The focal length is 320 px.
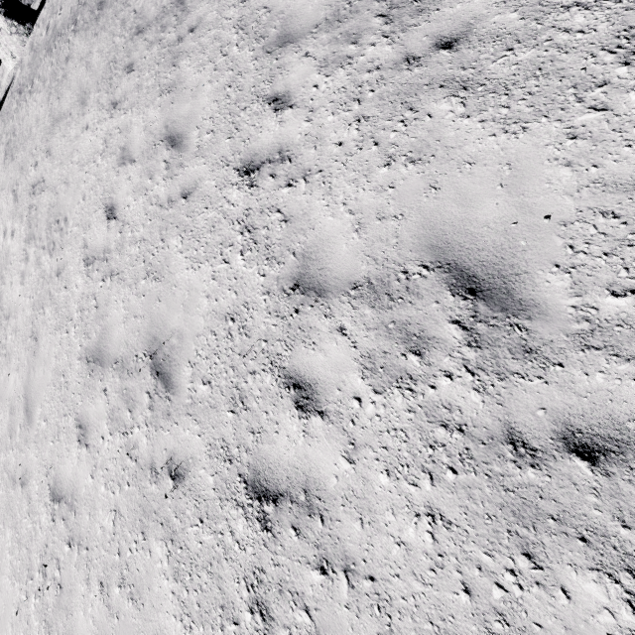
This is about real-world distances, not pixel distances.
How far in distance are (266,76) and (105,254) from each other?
428cm

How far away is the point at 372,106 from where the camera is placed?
3.78m

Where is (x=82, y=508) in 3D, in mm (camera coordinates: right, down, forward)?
(-3401, 2768, 4602)

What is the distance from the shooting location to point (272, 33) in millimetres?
5156

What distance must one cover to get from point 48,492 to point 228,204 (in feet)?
18.0

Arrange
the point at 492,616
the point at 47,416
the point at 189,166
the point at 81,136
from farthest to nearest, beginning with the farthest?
1. the point at 81,136
2. the point at 47,416
3. the point at 189,166
4. the point at 492,616

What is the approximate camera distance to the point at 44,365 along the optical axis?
20.9 feet

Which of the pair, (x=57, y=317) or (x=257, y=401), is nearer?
(x=257, y=401)

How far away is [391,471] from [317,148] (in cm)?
377

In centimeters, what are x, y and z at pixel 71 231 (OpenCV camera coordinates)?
(-558, -195, 721)

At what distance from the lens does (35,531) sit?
5.12 m

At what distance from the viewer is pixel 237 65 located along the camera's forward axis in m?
5.42

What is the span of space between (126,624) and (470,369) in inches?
191

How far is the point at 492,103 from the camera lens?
3.12 m

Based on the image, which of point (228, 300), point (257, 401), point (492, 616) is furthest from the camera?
point (228, 300)

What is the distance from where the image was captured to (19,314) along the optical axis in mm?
7797

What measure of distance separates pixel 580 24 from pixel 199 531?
6.33 m

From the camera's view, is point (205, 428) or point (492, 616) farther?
point (205, 428)

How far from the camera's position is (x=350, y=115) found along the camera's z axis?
12.8ft

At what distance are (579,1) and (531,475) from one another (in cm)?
428

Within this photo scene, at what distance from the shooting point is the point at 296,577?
2.89 meters

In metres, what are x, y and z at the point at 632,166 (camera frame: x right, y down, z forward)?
(2.46, -1.18, 2.48)

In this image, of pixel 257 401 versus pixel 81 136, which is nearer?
pixel 257 401
